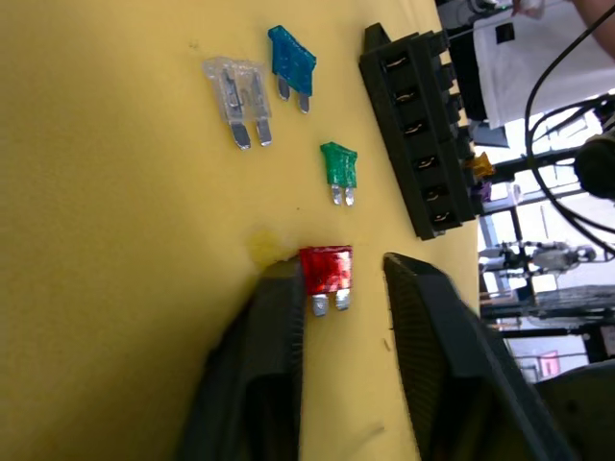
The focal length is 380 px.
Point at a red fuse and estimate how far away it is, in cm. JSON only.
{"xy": [326, 270], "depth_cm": 10.4}
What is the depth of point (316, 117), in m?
0.127
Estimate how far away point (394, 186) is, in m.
0.180
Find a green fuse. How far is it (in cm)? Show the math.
Pixel: (338, 166)
Endpoints: (338, 144), (338, 205)
Size in the image = 205 − 144 = 61 px
True size ≈ 2.0 cm
Distance from the camera = focal length × true size / size in the image = 380 × 2.0 / 61 = 12.5 cm
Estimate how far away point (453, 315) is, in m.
0.066
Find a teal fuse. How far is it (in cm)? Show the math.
Pixel: (290, 62)
Endpoints: (289, 31), (299, 107)
Size in the image = √((299 − 289)² + (107 − 31)²) = 77 px
True size ≈ 2.2 cm
Distance from the camera = focal length × true size / size in the image = 380 × 2.2 / 77 = 10.9 cm
